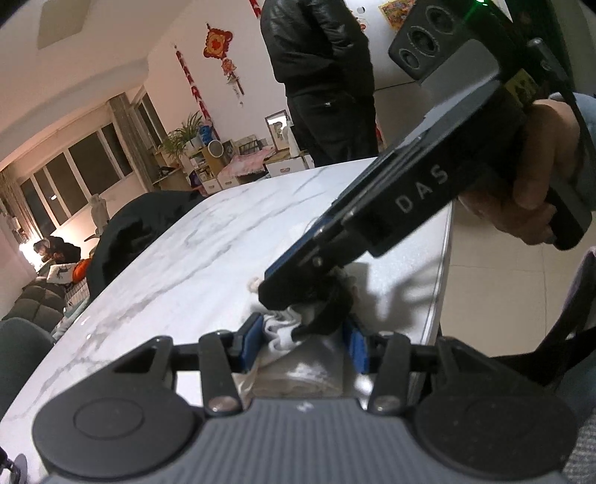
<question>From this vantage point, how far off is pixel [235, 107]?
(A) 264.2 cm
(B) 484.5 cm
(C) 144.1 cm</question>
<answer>A</answer>
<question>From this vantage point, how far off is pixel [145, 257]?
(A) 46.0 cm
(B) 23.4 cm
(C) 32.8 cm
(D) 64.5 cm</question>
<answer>A</answer>
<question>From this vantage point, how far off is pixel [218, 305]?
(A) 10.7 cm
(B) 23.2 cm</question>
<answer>B</answer>
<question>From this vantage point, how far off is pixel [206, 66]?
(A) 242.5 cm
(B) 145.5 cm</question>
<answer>A</answer>
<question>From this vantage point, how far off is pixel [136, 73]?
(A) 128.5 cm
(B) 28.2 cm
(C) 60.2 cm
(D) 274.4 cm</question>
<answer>D</answer>
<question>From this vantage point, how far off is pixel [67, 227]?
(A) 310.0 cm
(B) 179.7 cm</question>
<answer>A</answer>
